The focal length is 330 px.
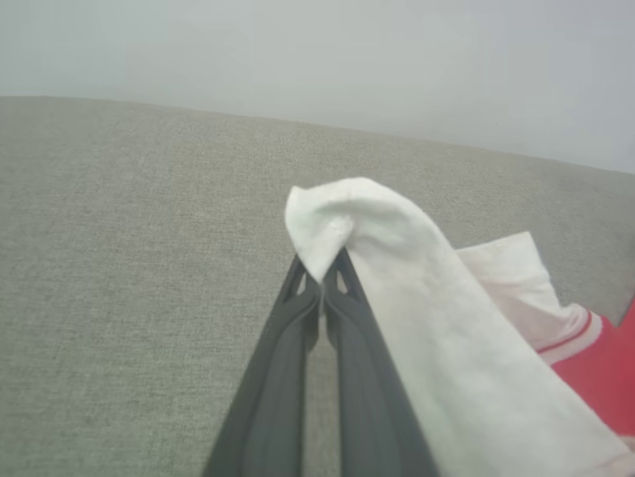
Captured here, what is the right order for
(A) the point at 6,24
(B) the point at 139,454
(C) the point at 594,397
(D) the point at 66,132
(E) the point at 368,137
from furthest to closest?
(A) the point at 6,24 → (E) the point at 368,137 → (D) the point at 66,132 → (C) the point at 594,397 → (B) the point at 139,454

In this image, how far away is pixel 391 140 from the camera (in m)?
0.40

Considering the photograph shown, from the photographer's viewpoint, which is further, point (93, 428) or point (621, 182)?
point (621, 182)

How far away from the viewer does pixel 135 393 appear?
157 mm

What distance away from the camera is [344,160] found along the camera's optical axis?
0.33 m

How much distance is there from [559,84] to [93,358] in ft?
2.49

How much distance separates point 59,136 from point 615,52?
32.49 inches

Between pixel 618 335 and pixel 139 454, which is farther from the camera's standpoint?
pixel 618 335

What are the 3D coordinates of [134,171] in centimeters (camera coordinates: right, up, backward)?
(-15.0, 5.5, -27.0)

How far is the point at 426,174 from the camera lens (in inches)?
13.29

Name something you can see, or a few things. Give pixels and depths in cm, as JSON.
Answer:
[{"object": "white sleeve", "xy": [338, 219], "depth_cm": 9.1}, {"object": "pale wall", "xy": [338, 60], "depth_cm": 51.0}]

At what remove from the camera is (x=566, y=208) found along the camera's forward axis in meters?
0.34

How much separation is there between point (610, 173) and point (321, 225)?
56.3cm

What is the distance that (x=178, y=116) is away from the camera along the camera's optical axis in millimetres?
360

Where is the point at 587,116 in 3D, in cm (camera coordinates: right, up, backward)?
(54.0, 24.4, -59.3)

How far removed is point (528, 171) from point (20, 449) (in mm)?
500

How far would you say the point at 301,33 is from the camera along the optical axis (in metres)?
0.48

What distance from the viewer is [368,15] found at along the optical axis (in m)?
0.47
